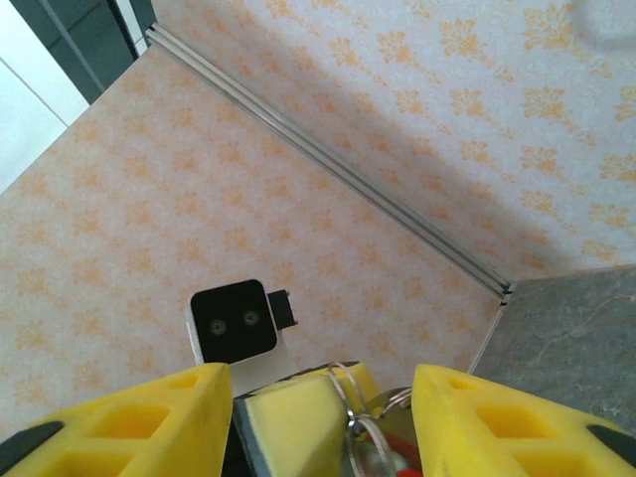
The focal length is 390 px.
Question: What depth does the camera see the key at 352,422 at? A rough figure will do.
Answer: Maybe 12 centimetres.

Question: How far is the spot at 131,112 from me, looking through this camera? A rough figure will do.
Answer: It's about 79 centimetres away.

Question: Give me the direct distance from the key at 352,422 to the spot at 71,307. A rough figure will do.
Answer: Straight line: 76 centimetres.

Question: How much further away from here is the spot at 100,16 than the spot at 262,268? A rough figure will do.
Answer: By about 184 centimetres.

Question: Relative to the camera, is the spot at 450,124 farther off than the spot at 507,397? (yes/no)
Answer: Yes.

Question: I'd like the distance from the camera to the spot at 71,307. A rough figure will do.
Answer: 71 centimetres or so.

